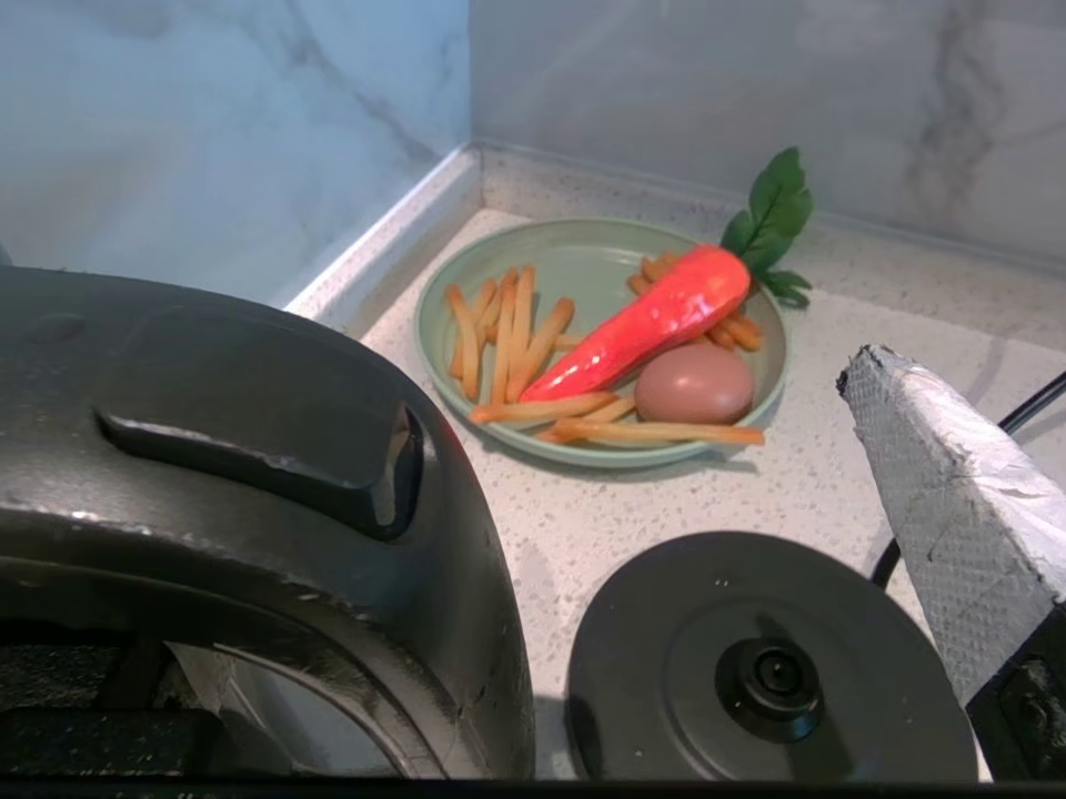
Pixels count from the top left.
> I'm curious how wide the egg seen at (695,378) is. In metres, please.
~0.038 m
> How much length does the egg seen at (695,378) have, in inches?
~2.1 in
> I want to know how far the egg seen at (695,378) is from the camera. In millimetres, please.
~335 mm
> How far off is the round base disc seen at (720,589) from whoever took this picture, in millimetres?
~280 mm
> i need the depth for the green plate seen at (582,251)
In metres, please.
~0.450 m
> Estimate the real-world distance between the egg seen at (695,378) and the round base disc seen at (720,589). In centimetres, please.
~10.1 cm
